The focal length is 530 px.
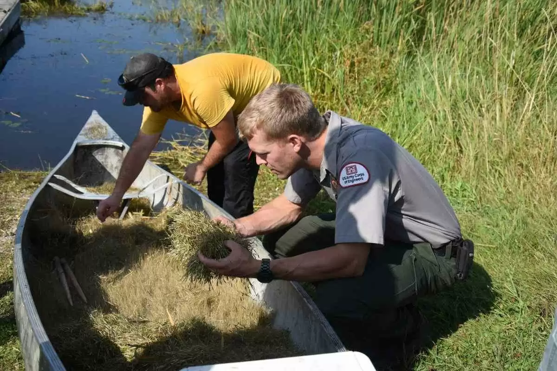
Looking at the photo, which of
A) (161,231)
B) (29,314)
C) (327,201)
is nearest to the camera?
(29,314)

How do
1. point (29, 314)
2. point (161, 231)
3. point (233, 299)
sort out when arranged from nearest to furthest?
point (29, 314)
point (233, 299)
point (161, 231)

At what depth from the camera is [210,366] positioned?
2.01 m

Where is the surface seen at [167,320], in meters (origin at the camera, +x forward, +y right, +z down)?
(3.50, -0.73, 0.89)

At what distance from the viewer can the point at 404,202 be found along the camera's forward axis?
3062mm

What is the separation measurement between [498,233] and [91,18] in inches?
480

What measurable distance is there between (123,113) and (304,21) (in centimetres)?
398

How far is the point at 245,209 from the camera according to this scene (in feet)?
16.0

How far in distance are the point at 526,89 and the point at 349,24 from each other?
7.52ft

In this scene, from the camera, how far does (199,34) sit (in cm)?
1256

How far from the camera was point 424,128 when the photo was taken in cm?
619

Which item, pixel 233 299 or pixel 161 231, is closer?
pixel 233 299

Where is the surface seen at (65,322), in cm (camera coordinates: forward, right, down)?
(350, -141, 91)

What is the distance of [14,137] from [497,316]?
24.2 ft

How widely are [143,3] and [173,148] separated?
8824 millimetres

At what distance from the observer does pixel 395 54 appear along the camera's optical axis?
6906 millimetres

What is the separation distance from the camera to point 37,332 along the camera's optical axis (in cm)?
287

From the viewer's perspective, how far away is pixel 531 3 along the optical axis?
6242 millimetres

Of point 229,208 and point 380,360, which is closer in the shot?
point 380,360

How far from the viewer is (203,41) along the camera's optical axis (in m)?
12.4

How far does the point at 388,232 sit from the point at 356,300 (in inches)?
19.2

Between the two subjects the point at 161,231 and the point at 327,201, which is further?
the point at 327,201

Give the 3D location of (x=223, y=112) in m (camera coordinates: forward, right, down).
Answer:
(4.13, -0.43, -0.57)
